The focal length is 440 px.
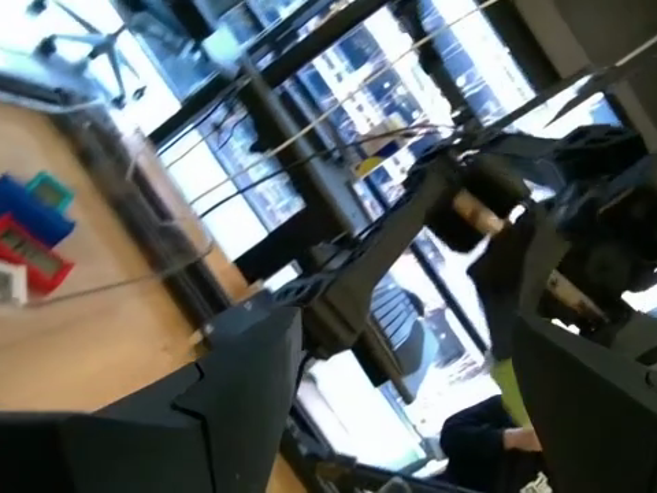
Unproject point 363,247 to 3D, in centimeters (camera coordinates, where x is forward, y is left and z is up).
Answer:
(51.0, -4.1, -0.1)

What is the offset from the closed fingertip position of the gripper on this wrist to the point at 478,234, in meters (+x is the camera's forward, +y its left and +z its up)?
(0.160, -0.074, 0.027)

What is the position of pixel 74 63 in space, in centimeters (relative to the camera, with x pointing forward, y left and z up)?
(248.8, 136.1, 98.5)

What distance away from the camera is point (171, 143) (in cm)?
213.8

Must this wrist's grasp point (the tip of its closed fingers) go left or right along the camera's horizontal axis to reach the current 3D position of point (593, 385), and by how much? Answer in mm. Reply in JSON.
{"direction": "right", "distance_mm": 24}

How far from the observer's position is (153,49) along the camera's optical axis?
264.4 centimetres

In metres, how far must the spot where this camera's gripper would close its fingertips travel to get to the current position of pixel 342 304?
0.36

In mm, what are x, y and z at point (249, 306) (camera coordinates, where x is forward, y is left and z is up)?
(584, 101, -77)

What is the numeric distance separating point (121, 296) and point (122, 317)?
2.6 centimetres

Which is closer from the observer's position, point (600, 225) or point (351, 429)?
point (600, 225)

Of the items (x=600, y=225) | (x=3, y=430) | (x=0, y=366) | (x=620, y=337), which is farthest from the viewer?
(x=0, y=366)

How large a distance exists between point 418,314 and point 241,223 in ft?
5.57

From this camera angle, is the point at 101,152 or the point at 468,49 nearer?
the point at 101,152

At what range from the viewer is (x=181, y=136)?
213.5 cm

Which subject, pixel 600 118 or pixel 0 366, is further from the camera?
pixel 600 118

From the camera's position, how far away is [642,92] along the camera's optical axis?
2.67m

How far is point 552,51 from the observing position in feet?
9.05

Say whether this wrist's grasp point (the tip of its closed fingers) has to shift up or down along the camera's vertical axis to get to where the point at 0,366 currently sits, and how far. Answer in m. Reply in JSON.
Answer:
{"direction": "down", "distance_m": 0.060}

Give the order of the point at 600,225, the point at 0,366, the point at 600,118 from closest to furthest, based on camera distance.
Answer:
the point at 600,225 < the point at 0,366 < the point at 600,118

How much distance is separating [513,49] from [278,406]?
3.28 m

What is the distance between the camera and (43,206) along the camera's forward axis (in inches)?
14.82

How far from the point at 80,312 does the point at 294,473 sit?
11.27 inches

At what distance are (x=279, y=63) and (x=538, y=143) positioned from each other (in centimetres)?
70.3

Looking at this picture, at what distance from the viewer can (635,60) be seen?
2.66 m

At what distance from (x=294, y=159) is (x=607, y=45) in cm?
280.1

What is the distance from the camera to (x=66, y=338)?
364 mm

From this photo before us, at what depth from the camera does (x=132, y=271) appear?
48.0cm
